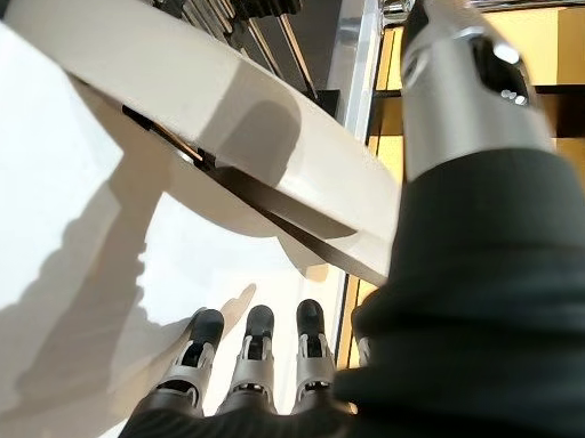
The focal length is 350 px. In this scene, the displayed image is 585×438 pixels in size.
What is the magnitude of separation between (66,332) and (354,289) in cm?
38.0

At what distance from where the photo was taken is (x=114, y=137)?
9.4cm

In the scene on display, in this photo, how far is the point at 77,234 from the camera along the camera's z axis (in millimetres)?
87

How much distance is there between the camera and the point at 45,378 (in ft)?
0.275

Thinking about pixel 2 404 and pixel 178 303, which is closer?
pixel 2 404

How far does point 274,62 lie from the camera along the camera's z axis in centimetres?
35.0

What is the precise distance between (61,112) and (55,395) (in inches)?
2.77

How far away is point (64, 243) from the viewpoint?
8.4 centimetres

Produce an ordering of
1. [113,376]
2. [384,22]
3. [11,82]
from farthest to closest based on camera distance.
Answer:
[384,22]
[113,376]
[11,82]

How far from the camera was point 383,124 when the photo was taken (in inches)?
19.80

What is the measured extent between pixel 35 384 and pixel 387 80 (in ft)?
1.750

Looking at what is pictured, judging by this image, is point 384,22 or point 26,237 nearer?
point 26,237

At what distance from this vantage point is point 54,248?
0.269 feet

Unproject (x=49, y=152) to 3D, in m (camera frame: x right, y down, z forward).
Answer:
(-0.055, -0.015, 0.079)

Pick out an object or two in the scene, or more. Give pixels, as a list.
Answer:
- plate (209,99)

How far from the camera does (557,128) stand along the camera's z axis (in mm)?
455

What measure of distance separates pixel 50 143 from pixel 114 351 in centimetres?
6.2

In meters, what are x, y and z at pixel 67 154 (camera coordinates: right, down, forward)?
(-0.054, -0.015, 0.083)
